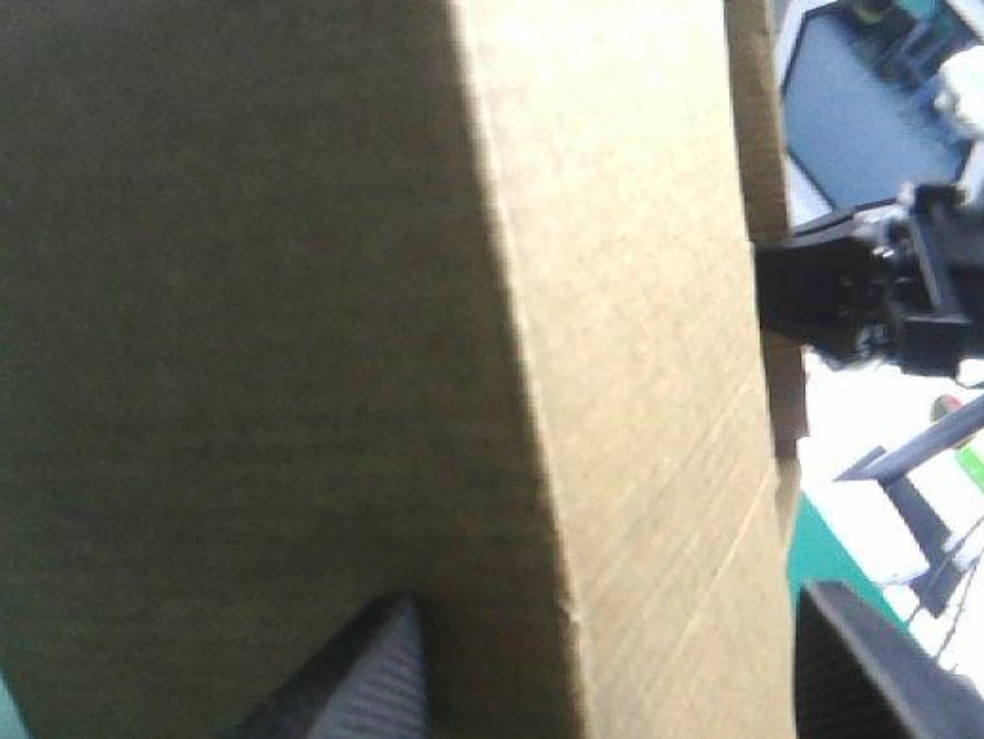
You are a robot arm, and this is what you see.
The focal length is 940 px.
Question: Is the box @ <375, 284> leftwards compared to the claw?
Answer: Yes

